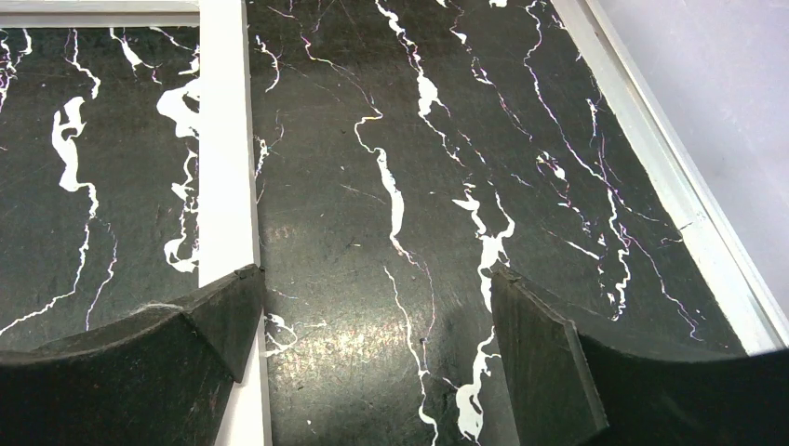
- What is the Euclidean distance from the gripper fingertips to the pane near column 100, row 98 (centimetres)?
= 17
